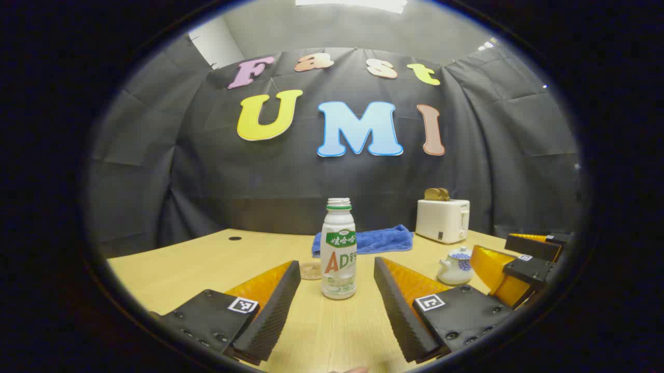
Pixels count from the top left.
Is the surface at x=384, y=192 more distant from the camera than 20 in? Yes
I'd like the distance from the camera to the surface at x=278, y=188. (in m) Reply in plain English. The surface at x=278, y=188 is at a depth of 0.687 m.
